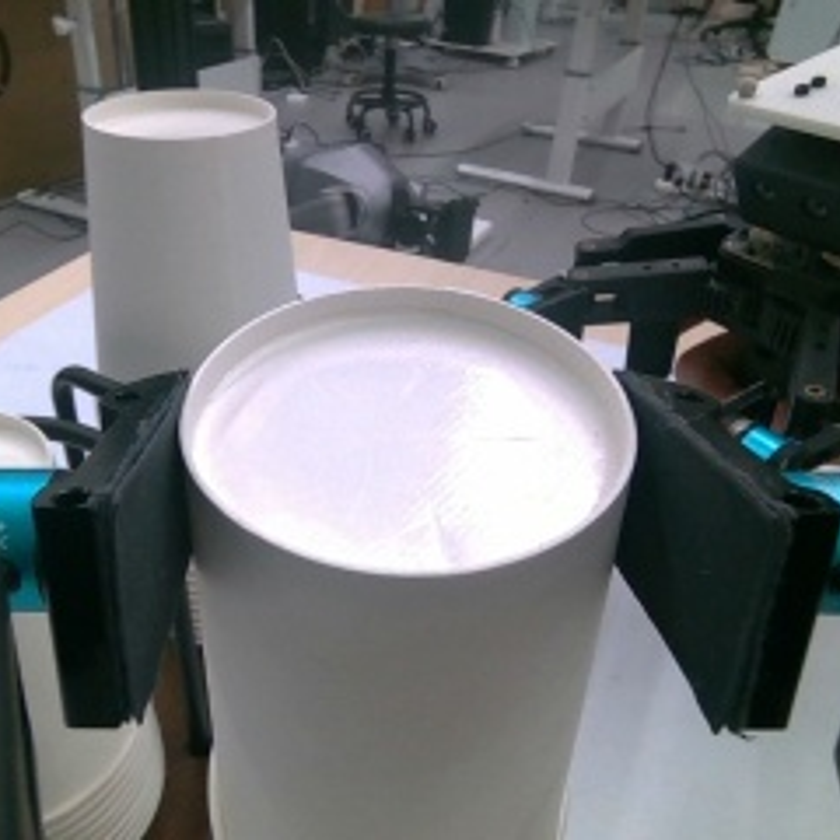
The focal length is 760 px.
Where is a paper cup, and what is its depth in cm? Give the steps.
Location: (411, 432)
Edges: (201, 565), (610, 565)
Size in pixels = 610 - 201 = 409 px
Physical size ~ 4.8 cm
Distance = focal length * physical size / size in pixels = 760 * 4.8 / 409 = 8.9 cm
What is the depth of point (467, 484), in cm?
8.7
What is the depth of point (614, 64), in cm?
268.8
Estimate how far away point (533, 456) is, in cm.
9.0
